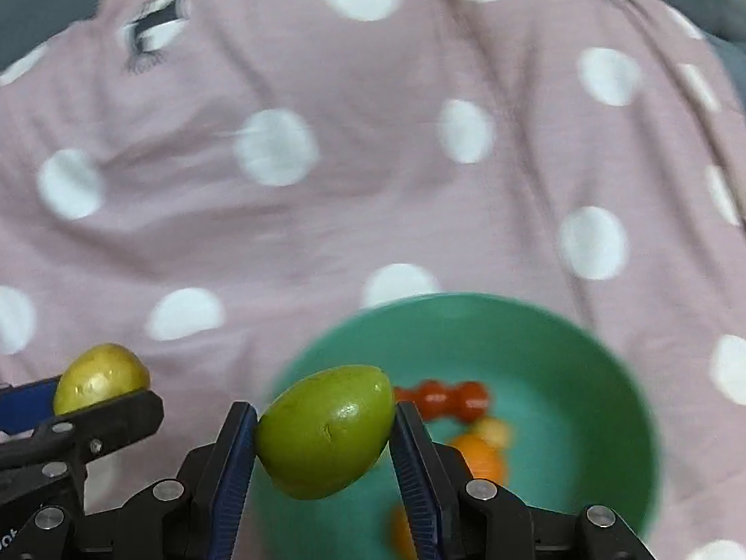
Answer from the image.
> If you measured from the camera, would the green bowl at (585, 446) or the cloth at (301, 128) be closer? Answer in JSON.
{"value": "green bowl"}
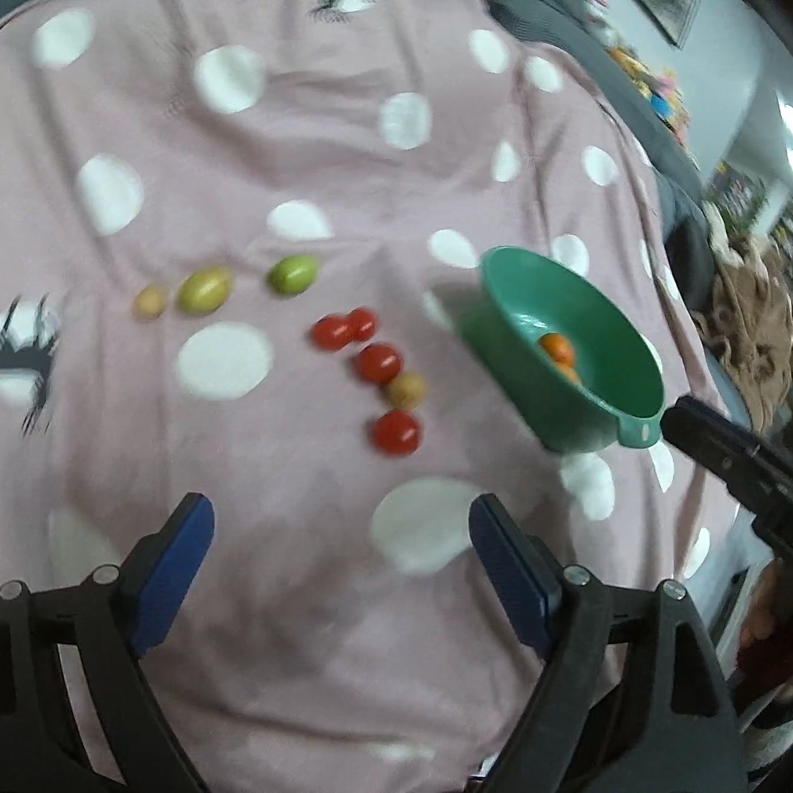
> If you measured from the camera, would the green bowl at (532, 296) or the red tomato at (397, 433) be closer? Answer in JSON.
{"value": "red tomato"}
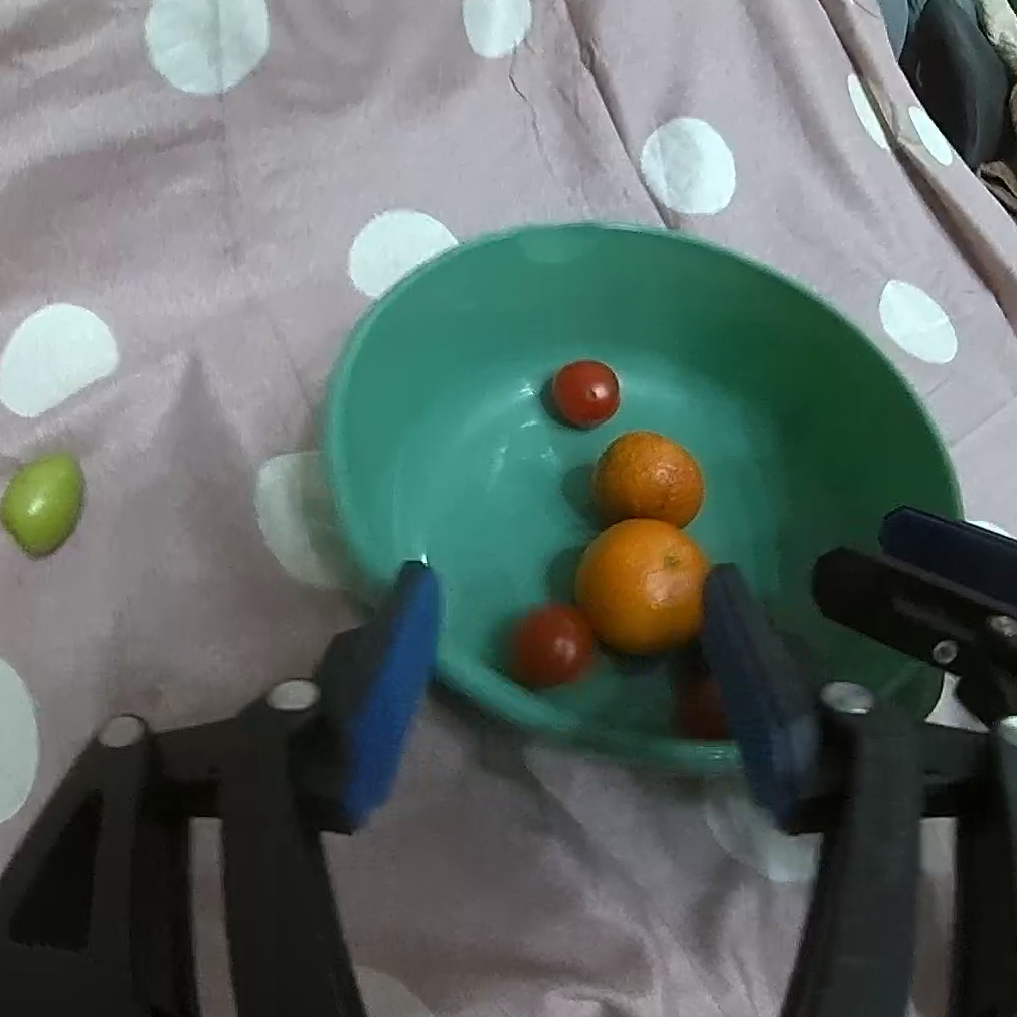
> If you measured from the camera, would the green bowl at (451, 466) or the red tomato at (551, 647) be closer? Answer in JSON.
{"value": "red tomato"}
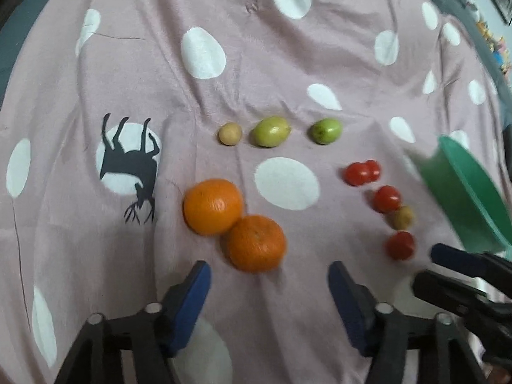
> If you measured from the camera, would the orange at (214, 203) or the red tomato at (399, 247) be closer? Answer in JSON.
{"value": "orange"}
